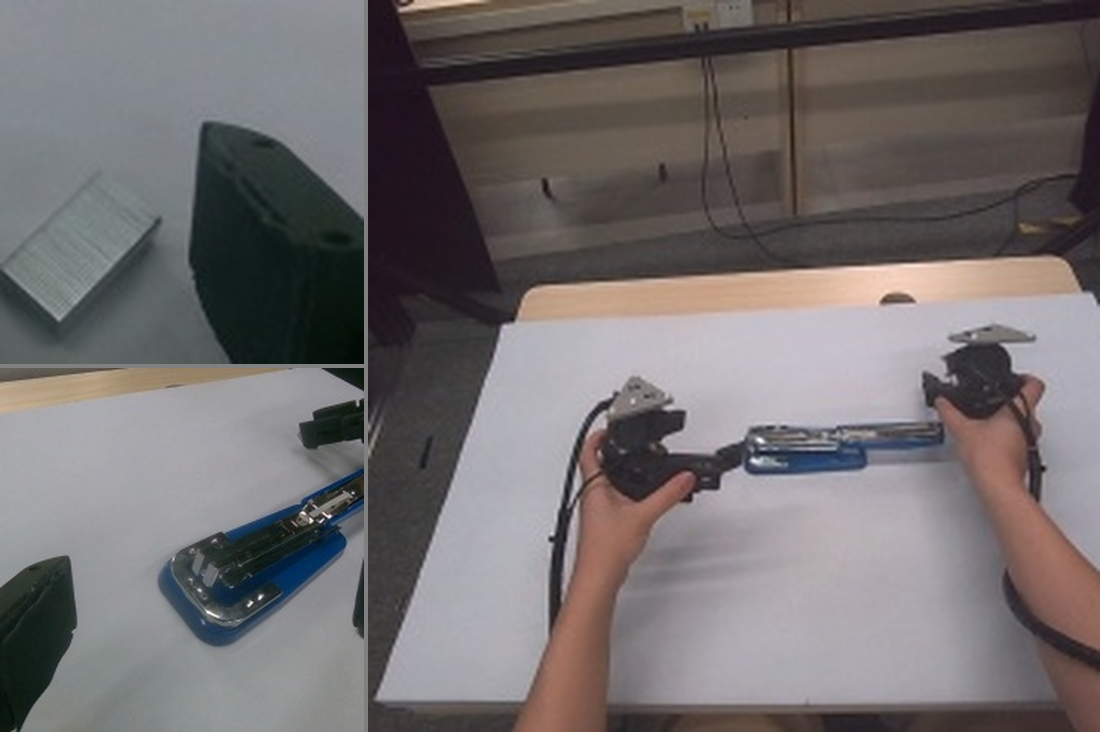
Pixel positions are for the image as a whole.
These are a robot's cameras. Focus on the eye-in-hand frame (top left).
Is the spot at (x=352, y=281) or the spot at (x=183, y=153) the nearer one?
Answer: The closer one is the spot at (x=352, y=281).
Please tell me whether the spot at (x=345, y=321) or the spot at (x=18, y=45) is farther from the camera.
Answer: The spot at (x=18, y=45), I'd say.
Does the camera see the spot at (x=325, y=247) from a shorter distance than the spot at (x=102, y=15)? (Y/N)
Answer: Y.
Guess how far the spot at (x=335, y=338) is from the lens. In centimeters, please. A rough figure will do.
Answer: Maybe 7 centimeters.
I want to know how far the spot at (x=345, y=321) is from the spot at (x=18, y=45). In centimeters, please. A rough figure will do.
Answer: Around 9 centimeters.
